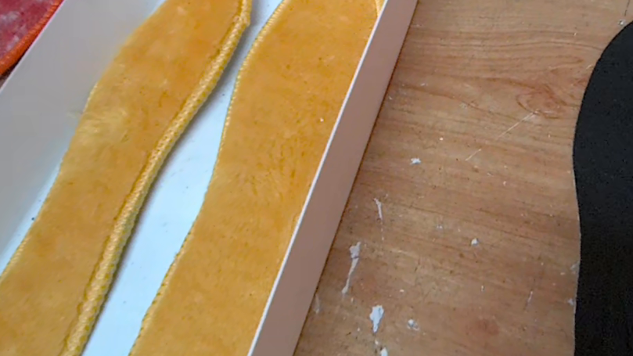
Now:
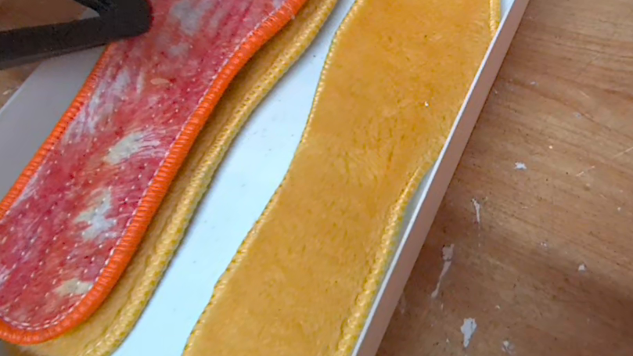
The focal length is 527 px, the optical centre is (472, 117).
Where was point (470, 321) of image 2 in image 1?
[378, 308]
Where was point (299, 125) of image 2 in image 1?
[211, 160]
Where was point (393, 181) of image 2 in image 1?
[297, 194]
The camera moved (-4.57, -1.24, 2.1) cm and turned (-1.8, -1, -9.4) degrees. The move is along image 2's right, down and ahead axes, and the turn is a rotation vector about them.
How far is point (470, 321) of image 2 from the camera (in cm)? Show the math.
In image 1: (378, 308)
Lens distortion: small, but non-square pixels can throw off triangulation
Depth ~ 20.0 cm
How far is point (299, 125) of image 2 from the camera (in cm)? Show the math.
In image 1: (211, 160)
Lens distortion: small
With the camera's turn undone = (211, 160) rotated by (1.8, 1, 9.4) degrees = (220, 101)
Shift in x = 220 - 299 = -79 px
Pixels from centre = 220 - 472 = -252 px
Depth = (focal length * move right - pixels from centre * move ahead) / shift = (527 * (-4.57) - (-252) * 2.1) / (-79) = (-2408.39 - (-529.2)) / (-79) = -1879.19 / (-79) = 23.8 cm
